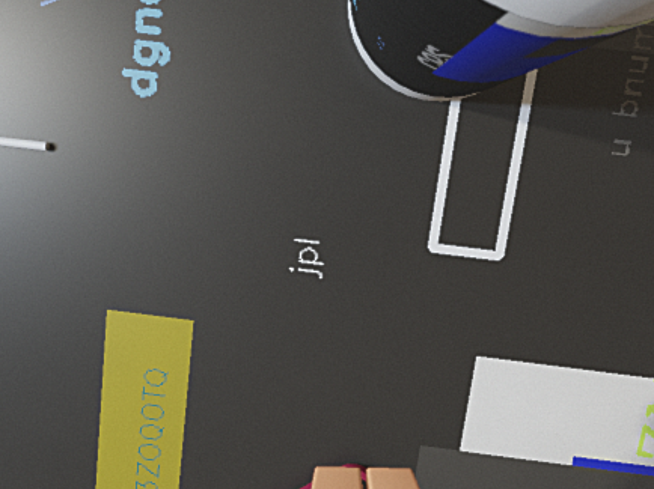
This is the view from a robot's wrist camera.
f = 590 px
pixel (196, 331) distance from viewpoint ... 241 millimetres.
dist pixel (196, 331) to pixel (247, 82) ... 101 millimetres.
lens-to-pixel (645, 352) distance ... 242 millimetres.
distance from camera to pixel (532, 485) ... 251 millimetres.
